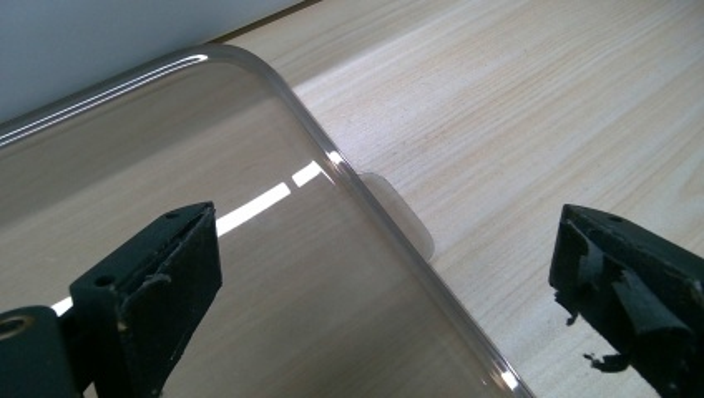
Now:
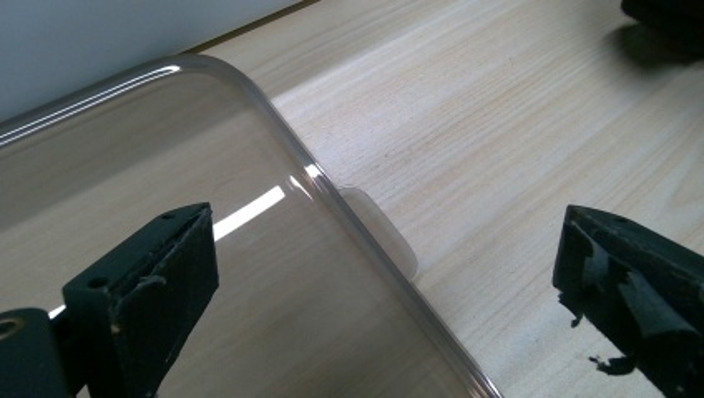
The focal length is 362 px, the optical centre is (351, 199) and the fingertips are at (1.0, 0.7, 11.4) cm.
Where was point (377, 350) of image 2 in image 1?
[396, 326]
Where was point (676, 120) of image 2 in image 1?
[690, 111]
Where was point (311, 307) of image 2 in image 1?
[332, 285]
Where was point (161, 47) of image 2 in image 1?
[188, 37]
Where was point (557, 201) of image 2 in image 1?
[570, 189]
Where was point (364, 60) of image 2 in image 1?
[382, 51]
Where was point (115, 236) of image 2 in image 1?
[135, 223]
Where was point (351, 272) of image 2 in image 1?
[370, 253]
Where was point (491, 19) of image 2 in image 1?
[507, 12]
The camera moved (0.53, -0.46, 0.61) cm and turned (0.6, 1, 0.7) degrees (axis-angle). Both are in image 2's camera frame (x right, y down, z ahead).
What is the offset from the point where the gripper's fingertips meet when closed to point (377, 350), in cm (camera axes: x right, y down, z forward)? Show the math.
In image 1: (396, 326)
Lens distortion: small
Corrected for the turn = (396, 326) rotated by (-0.6, -1, -0.7) degrees = (391, 329)
Disparity in y = 329 - 350 = -21 px
Pixels from centre = 329 - 199 = 130 px
Depth = (focal length × move down - pixels from centre × move ahead) / disparity = (362 × (-0.46) - 130 × 0.61) / (-21) = (-166.52 - 79.3) / (-21) = -245.82 / (-21) = 11.7 cm
Right of the camera = (x - centre x) × depth / focal length = (377 - 351) × 11.7 / 362 = 0.8 cm
Down from the camera = (y - centre y) × depth / focal length = (350 - 199) × 11.7 / 362 = 4.9 cm
From the fingertips = (right, down, depth) - fingertips = (0.8, 4.9, 11.7) - (1.0, 0.7, 11.4) = (-0.2, 4.2, 0.3) cm
Between the fingers? no
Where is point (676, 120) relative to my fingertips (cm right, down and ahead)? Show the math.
In image 1: (690, 111)
Lens distortion: small
Corrected for the turn = (690, 111) rotated by (-0.6, -1, -0.7) degrees = (676, 112)
Disparity in y = 112 - 120 = -8 px, too small to triangulate
Estimated depth ≈ 17.5 cm
Right of the camera ≈ 15.9 cm
Down from the camera ≈ -3.9 cm
From the fingertips = (right, down, depth) - fingertips = (15.9, -3.9, 17.5) - (1.0, 0.7, 11.4) = (14.9, -4.6, 6.1) cm
Between the fingers? no
